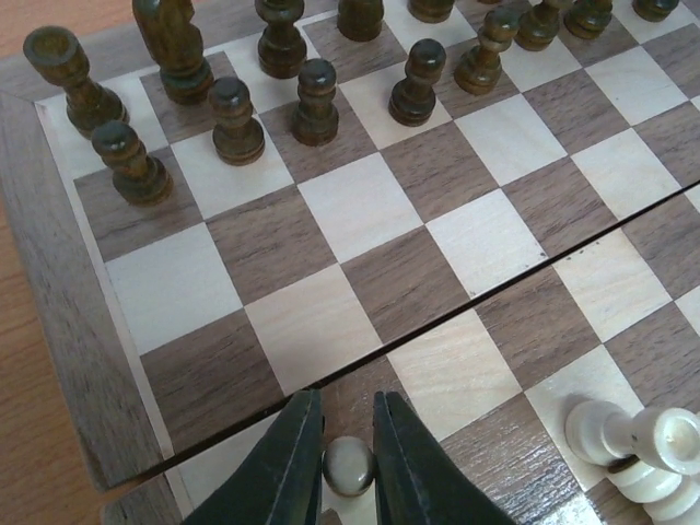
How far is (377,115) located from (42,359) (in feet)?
0.451

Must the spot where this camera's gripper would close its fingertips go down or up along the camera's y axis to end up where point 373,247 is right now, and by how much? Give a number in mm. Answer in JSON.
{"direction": "up", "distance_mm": 40}

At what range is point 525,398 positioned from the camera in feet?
0.398

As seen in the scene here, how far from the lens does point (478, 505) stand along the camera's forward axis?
5.1cm

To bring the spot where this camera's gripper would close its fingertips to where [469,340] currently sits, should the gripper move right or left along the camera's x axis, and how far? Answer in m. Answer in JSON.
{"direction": "right", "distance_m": 0.036}

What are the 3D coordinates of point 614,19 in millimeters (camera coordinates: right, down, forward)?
(111, -101, 175)

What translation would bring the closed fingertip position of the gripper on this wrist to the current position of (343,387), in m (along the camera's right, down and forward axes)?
(-0.001, -0.001, 0.022)

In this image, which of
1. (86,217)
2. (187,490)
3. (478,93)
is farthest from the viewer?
(478,93)

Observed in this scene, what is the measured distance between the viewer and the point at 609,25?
0.173m

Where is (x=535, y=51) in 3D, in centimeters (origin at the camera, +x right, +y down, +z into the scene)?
(7.4, -8.3, 16.5)

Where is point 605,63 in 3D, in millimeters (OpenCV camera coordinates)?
(102, -79, 166)

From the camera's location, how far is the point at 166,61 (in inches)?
4.98

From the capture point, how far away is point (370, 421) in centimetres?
11.5

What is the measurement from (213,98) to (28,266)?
7.1cm

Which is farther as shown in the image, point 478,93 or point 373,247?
point 478,93

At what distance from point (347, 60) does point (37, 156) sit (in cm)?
10.8

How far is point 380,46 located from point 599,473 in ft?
0.512

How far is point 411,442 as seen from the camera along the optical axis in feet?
0.222

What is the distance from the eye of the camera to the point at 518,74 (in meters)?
0.160

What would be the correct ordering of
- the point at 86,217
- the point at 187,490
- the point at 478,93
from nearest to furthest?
1. the point at 187,490
2. the point at 86,217
3. the point at 478,93

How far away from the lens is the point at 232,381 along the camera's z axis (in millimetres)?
116

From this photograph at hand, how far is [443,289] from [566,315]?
0.039m

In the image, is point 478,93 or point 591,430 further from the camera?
point 478,93

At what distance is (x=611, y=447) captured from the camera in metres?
0.110

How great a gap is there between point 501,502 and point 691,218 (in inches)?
4.59

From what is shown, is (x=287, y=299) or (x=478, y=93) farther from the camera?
(x=478, y=93)

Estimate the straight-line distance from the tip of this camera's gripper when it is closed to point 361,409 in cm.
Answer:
2.2
